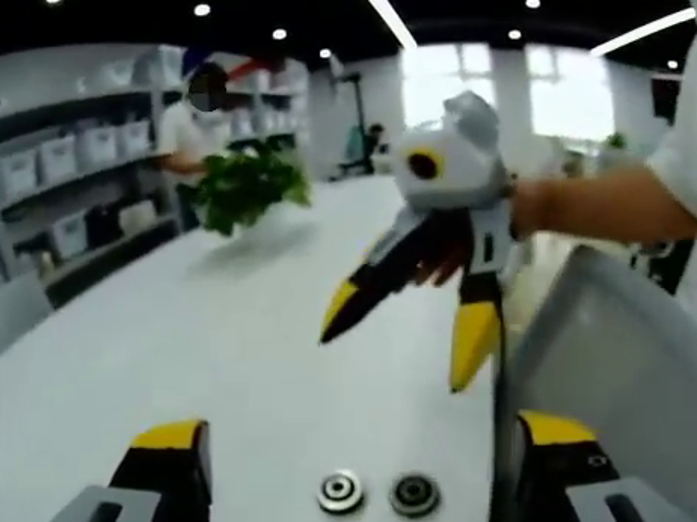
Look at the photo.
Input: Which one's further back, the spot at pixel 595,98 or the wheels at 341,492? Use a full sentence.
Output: In this photo, of the spot at pixel 595,98 and the wheels at 341,492, the more distant one is the spot at pixel 595,98.
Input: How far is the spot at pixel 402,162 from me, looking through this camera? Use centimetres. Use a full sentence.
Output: From the lens, the spot at pixel 402,162 is about 21.9 cm away.
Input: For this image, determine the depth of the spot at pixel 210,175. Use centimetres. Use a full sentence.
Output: The spot at pixel 210,175 appears at a camera distance of 82.4 cm.
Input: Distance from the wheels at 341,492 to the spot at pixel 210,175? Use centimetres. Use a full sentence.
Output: The Euclidean distance from the spot at pixel 210,175 to the wheels at 341,492 measures 83.8 cm.
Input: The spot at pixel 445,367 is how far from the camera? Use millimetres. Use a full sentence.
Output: In this image, the depth of the spot at pixel 445,367 is roughly 380 mm.
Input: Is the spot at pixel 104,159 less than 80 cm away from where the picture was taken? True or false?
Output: False.
